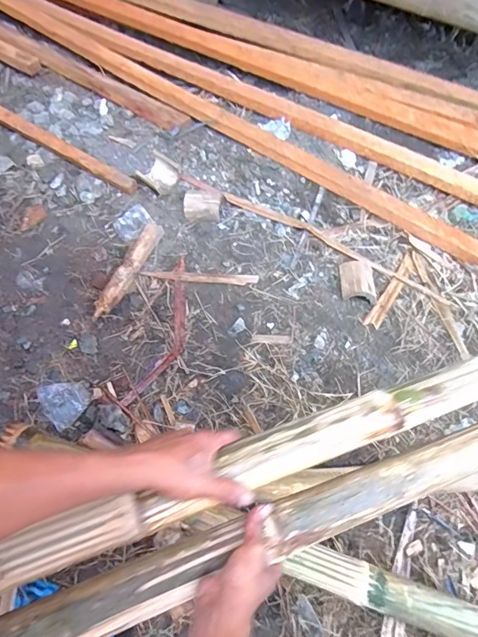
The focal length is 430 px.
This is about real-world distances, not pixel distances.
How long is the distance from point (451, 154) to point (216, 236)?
74.5 cm

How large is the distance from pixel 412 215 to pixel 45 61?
1.331 m

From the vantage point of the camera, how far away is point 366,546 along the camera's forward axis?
0.884 meters

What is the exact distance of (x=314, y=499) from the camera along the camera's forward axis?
1.734ft

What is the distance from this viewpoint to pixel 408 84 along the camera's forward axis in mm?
1271

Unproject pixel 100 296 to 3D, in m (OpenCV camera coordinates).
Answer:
(-0.363, -0.058, 1.115)

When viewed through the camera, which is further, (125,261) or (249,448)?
(125,261)

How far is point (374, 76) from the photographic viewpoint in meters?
1.293

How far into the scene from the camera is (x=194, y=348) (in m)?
1.096

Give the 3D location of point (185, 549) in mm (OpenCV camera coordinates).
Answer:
(-62, 268, 494)

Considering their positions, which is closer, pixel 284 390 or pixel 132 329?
pixel 284 390

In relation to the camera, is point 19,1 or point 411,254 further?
point 19,1

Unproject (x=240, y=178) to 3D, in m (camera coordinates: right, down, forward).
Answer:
(0.006, -0.422, 1.284)

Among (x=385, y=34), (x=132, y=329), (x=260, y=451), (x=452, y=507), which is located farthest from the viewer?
(x=385, y=34)

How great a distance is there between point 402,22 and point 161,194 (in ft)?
3.326

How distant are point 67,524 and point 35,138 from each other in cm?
125.5

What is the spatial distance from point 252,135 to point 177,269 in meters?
0.500

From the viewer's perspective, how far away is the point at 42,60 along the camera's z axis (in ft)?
4.820

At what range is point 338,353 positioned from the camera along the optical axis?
1048 millimetres

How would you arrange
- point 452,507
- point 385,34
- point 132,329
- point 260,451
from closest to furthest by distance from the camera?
point 260,451, point 452,507, point 132,329, point 385,34

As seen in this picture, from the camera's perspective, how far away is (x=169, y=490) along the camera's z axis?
16.85 inches

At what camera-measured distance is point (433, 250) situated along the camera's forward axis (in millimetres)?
1187

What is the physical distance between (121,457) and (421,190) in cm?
117.6
